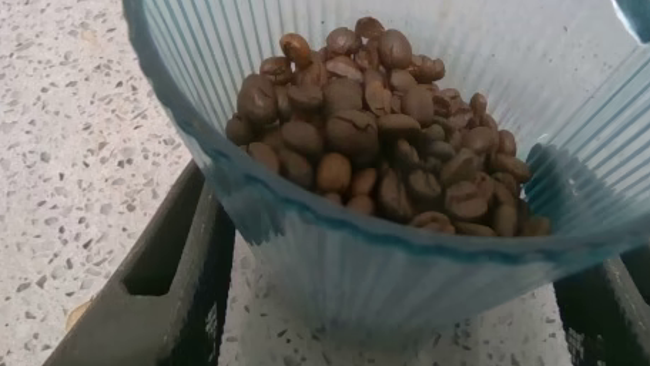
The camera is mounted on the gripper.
The camera sees point (629, 343) at a depth of 7.6 cm.
Measured from the camera, the closer of point (270, 54) and point (620, 116) is point (620, 116).
Between point (53, 342) and the cup at (451, 131), the object deeper in the scene is point (53, 342).
The vector from point (270, 54) to the cup at (451, 131) has a length of 5.3 cm.
From the lens, point (583, 128) is about 11.1 cm away.
